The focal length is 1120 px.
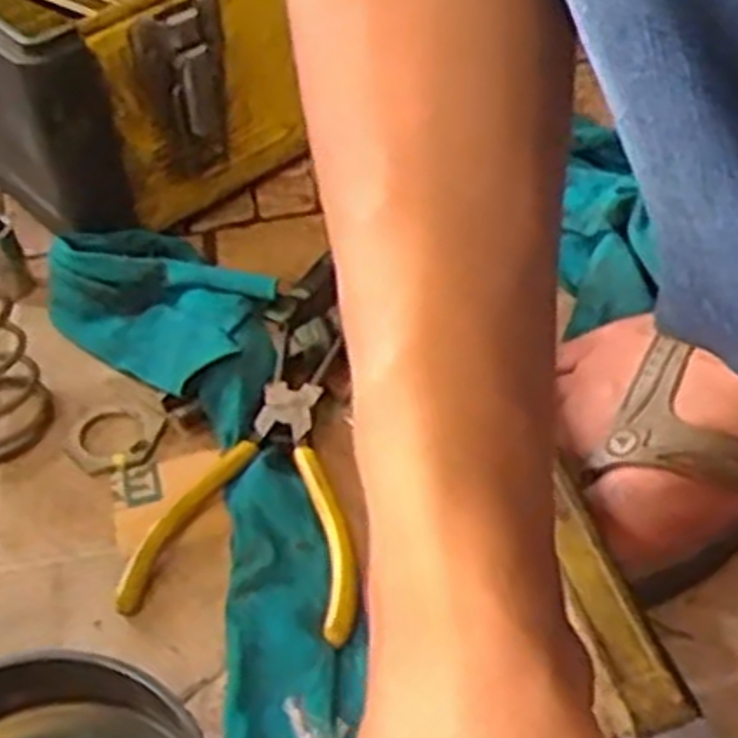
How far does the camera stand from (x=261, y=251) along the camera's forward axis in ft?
1.788

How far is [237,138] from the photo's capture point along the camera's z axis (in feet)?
1.803

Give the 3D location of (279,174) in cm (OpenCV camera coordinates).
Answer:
(-4.7, -10.1, 58.9)

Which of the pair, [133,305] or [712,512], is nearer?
[712,512]

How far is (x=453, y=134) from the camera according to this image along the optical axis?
0.278 m

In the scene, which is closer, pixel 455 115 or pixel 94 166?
pixel 455 115

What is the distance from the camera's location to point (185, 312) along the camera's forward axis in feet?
1.620

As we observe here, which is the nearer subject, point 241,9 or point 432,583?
point 432,583

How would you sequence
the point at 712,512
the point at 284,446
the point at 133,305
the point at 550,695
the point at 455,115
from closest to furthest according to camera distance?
the point at 550,695 < the point at 455,115 < the point at 712,512 < the point at 284,446 < the point at 133,305

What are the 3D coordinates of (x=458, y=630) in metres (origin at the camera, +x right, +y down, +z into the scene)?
(0.018, 0.053, 0.228)

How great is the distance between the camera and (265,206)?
58.5 cm

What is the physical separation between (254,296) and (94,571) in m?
0.146

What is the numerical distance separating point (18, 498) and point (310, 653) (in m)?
0.148

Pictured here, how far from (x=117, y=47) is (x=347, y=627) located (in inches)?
10.85

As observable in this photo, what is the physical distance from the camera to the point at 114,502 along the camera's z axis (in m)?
0.451

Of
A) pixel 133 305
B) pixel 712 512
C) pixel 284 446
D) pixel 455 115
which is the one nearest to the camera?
pixel 455 115

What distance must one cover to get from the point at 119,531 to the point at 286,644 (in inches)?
3.49

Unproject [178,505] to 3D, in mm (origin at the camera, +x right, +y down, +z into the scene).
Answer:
(-74, 53, 434)

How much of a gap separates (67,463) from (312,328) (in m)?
0.119

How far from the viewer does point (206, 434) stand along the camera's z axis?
0.472 meters

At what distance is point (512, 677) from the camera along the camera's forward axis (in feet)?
0.740

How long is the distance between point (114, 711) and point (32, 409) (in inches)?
6.20

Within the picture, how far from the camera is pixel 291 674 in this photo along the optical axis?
15.12 inches
